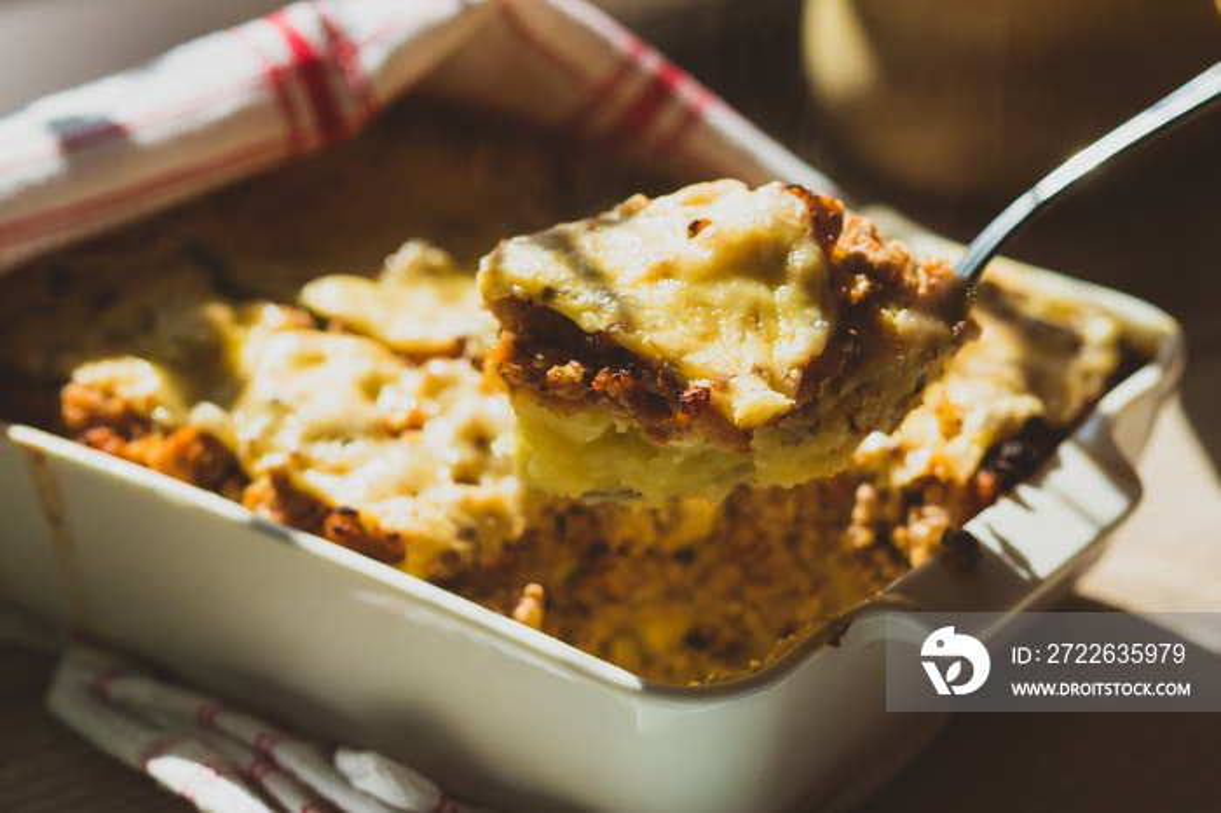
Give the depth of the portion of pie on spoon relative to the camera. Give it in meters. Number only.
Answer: 0.362
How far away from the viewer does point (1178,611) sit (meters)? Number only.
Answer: 0.447
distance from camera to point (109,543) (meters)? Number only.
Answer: 0.419
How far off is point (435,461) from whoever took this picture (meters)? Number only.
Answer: 0.414
